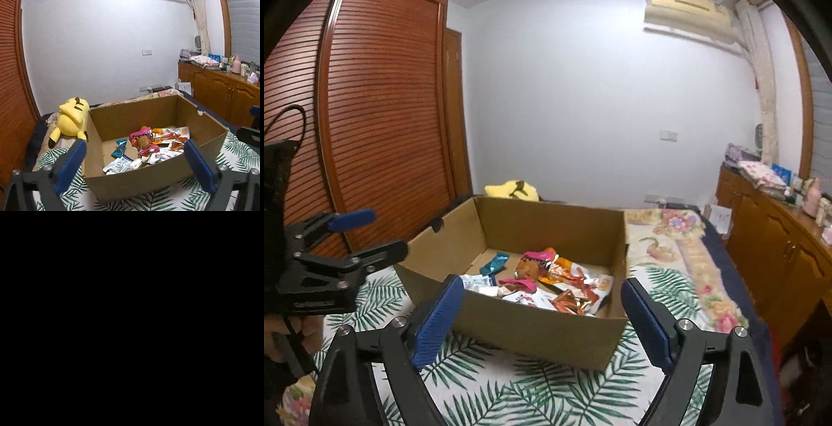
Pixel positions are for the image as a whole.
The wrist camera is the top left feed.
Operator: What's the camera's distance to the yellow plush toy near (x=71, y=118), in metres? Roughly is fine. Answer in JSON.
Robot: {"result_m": 0.81}
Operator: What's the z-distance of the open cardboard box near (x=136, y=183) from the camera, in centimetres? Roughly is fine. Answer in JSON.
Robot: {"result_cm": 20}
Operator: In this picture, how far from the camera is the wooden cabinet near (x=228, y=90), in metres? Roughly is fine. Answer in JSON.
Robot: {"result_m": 1.16}
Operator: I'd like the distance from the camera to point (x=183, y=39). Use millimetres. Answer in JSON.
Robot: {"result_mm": 1935}
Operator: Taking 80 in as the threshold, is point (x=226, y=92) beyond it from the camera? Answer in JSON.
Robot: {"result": false}
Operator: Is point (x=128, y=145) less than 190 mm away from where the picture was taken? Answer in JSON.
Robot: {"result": false}
